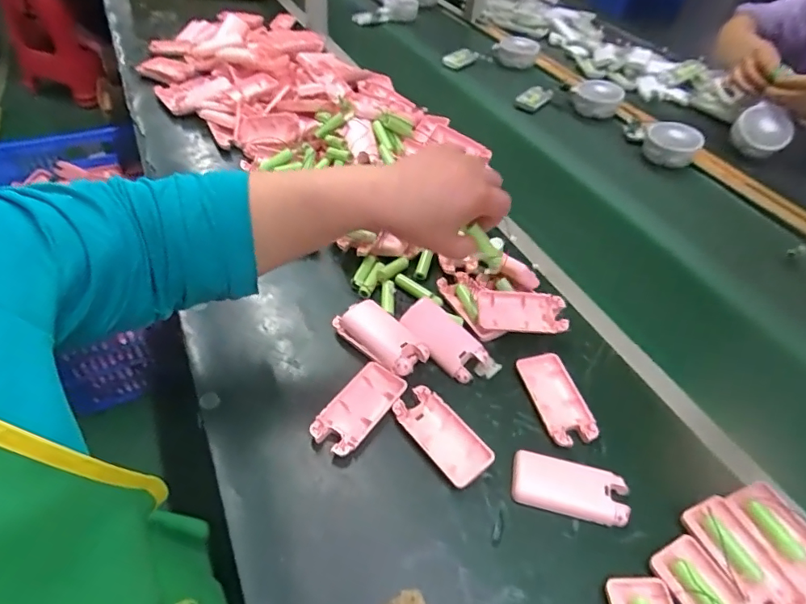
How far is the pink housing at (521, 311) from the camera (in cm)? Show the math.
Endpoints: (478, 315), (568, 320)
True size ≈ 9.7 cm
Apparent size = sqrt((568 - 478)^2 + (320 - 315)^2) = 90 px
Focal length ≈ 490 px
Distance = focal length * true size / apparent size = 490 * 9.7 / 90 = 52.8 cm
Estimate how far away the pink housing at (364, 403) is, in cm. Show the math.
Endpoints: (382, 367), (317, 443)
True size ≈ 9.3 cm
Apparent size = sqrt((382 - 317)^2 + (443 - 367)^2) = 100 px
Distance = focal length * true size / apparent size = 490 * 9.3 / 100 = 45.6 cm
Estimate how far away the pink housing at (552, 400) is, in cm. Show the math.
Endpoints: (540, 354), (584, 442)
True size ≈ 9.5 cm
Apparent size = sqrt((584 - 540)^2 + (442 - 354)^2) = 98 px
Distance = focal length * true size / apparent size = 490 * 9.5 / 98 = 47.5 cm
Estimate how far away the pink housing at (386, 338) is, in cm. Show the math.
Endpoints: (347, 310), (414, 366)
True size ≈ 8.9 cm
Apparent size = sqrt((414 - 347)^2 + (366 - 310)^2) = 87 px
Distance = focal length * true size / apparent size = 490 * 8.9 / 87 = 50.1 cm
